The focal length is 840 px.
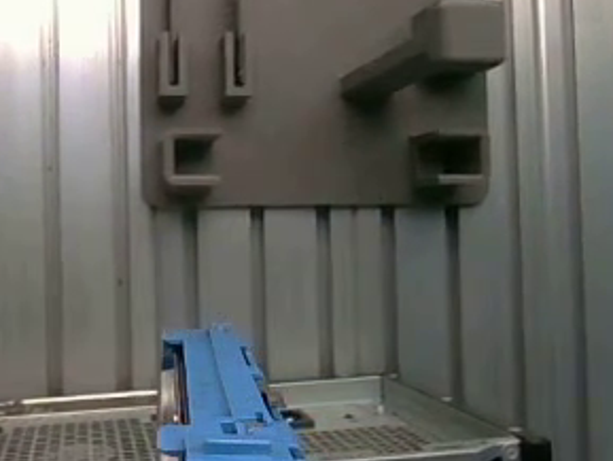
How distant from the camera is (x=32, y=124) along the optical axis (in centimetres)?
46.2

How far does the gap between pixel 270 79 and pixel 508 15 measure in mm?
157

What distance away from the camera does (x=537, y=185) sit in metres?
0.540

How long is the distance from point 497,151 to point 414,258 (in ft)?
0.273

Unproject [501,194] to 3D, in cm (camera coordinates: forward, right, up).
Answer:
(53.4, 11.5, 2.2)

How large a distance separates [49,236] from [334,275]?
0.550 feet

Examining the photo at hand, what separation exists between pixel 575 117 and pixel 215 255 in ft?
0.786

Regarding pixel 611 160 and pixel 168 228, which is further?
pixel 611 160

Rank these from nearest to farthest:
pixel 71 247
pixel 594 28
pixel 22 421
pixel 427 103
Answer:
pixel 22 421 < pixel 71 247 < pixel 427 103 < pixel 594 28

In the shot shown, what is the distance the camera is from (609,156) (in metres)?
0.552

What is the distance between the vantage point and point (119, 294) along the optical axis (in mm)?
475

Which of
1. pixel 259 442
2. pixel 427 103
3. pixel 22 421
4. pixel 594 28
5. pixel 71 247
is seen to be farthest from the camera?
pixel 594 28

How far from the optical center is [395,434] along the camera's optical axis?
0.398 metres

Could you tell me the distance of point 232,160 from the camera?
486 mm

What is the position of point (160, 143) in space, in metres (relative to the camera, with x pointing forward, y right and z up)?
(0.476, -0.084, 0.050)

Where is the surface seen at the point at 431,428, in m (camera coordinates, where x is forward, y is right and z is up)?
(0.412, 0.057, -0.092)

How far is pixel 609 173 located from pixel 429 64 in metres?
0.204

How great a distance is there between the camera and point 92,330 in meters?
0.470

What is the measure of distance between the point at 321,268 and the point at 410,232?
58 millimetres

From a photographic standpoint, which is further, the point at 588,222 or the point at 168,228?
the point at 588,222

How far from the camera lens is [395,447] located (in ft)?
1.181

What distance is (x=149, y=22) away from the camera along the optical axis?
0.476 meters

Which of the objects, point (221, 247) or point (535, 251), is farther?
point (535, 251)
